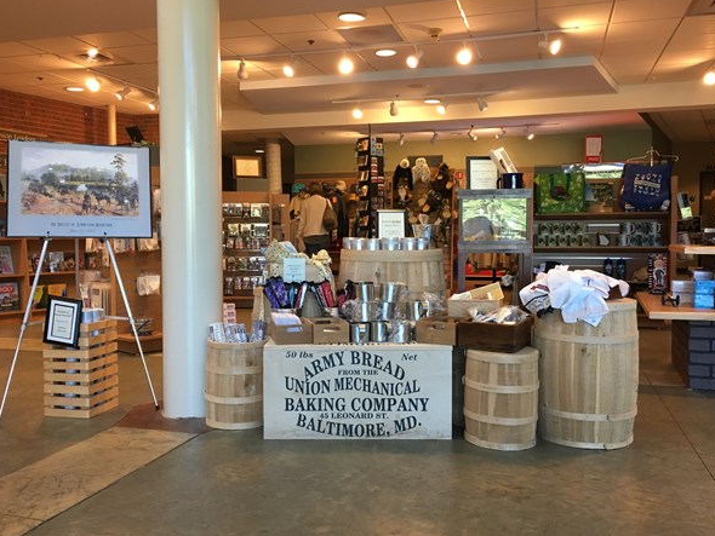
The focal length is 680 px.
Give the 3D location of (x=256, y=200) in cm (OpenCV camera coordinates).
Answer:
(-159, -106, 1067)

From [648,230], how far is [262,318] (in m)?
5.91

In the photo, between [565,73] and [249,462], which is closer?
[249,462]

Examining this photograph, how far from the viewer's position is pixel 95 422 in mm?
4288

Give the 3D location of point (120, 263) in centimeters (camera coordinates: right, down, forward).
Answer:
(-228, -5, 657)

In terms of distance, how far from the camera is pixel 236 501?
3.01 metres

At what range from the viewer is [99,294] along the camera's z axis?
6581mm

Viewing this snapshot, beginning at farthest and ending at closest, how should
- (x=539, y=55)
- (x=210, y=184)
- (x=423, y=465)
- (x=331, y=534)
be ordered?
(x=539, y=55) > (x=210, y=184) > (x=423, y=465) > (x=331, y=534)

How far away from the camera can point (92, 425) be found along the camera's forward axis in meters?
4.24

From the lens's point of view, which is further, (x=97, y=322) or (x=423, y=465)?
(x=97, y=322)

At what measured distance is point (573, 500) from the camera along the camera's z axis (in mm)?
3009

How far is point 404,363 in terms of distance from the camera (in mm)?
3795

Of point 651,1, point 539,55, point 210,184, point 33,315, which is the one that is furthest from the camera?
point 33,315

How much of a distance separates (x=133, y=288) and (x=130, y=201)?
2.27 metres

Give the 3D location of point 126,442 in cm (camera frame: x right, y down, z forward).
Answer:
(-130, 98, 384)

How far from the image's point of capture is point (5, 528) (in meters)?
2.75

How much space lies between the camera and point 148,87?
9423mm

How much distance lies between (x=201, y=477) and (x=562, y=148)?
1088 centimetres

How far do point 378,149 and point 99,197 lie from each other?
654 centimetres

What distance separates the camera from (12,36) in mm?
6422

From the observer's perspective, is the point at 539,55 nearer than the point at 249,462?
No

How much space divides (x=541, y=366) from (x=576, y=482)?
0.76 meters

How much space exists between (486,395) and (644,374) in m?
2.70
